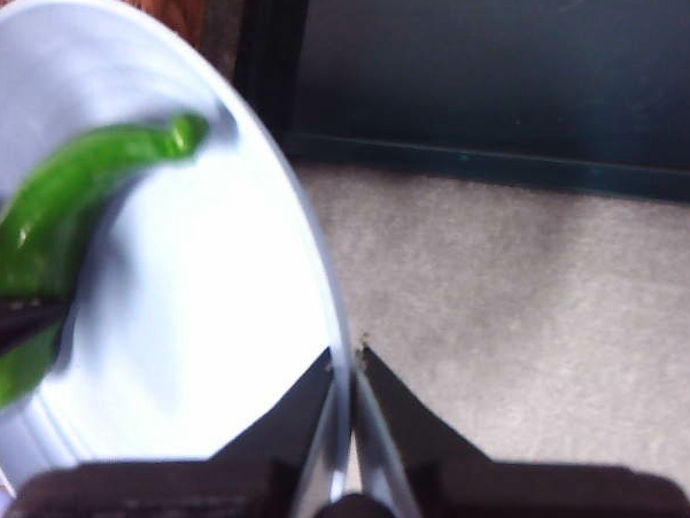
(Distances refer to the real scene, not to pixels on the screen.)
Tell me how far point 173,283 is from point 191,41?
16.2cm

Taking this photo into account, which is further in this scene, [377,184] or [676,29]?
[377,184]

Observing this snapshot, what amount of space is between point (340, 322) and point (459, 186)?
12.3cm

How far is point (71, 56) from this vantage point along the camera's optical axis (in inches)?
6.00

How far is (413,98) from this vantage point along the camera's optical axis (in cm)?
22.0

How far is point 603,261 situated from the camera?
0.618 feet

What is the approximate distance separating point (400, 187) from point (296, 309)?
0.103 m

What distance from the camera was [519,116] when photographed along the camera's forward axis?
0.652ft

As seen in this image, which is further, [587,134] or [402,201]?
[402,201]

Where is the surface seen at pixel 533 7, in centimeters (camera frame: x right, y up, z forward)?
(7.1, 9.5, 19.7)

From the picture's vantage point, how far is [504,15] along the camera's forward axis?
20.2cm

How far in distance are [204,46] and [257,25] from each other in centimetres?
4.1

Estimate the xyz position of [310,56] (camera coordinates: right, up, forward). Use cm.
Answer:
(-1.6, 9.7, 24.9)

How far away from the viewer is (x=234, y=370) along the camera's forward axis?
0.165 meters

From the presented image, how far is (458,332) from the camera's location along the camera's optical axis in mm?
214

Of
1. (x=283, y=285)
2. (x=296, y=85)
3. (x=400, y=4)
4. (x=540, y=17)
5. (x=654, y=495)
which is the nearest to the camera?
(x=654, y=495)

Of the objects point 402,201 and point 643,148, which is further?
point 402,201

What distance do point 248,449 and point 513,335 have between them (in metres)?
0.146

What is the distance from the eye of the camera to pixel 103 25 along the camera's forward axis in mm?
139

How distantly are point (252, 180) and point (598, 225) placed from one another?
5.00 inches

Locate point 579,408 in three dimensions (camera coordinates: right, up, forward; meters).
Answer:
(0.086, -0.055, 0.192)

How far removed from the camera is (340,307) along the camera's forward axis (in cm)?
11.2

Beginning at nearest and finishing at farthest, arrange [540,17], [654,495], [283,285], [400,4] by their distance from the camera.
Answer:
1. [654,495]
2. [283,285]
3. [540,17]
4. [400,4]
